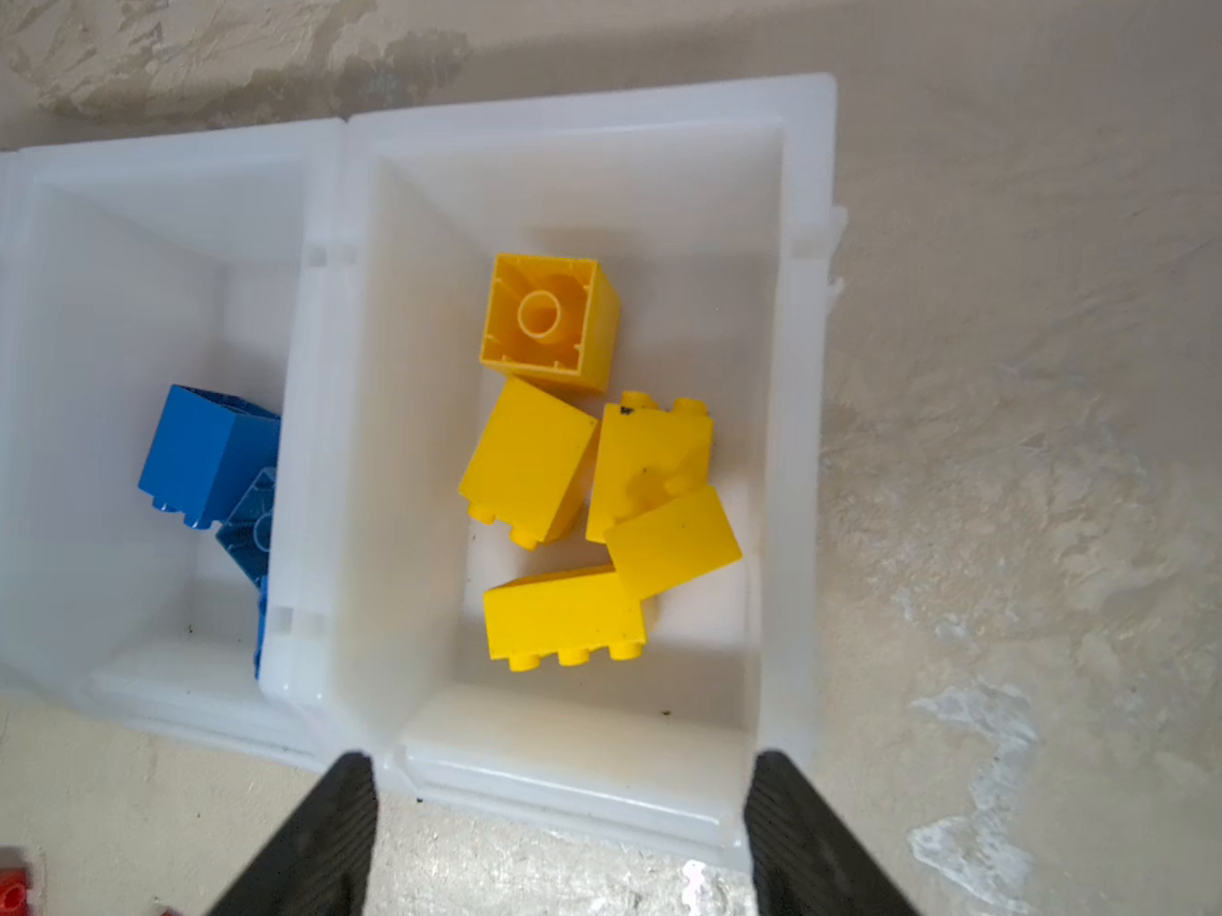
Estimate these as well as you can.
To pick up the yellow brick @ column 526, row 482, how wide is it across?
3.6 cm.
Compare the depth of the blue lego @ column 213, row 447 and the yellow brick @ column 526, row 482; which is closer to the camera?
The yellow brick.
